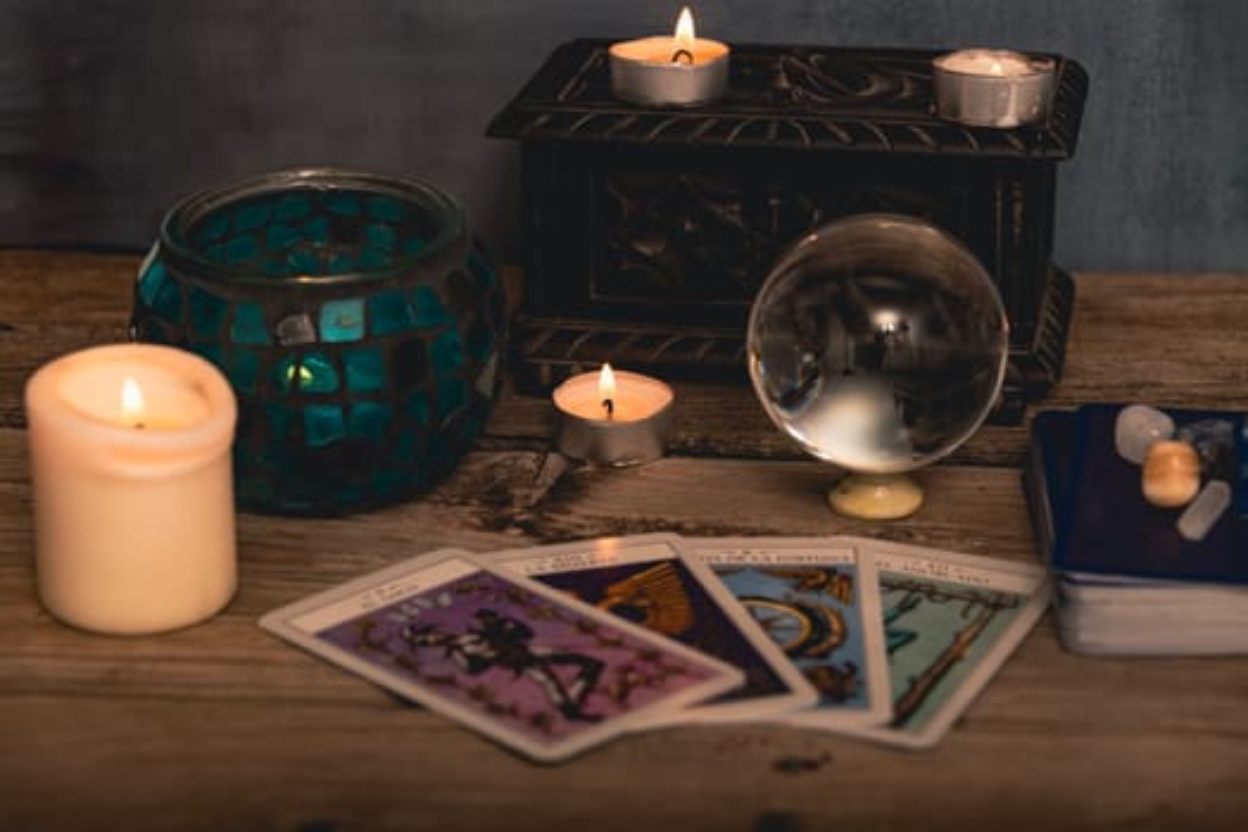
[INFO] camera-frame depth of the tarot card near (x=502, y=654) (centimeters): 81
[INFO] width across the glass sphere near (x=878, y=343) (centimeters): 8
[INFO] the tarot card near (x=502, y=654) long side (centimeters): 13
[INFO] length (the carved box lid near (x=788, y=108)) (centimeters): 18
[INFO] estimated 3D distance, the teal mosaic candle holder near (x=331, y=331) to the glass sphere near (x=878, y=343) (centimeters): 16
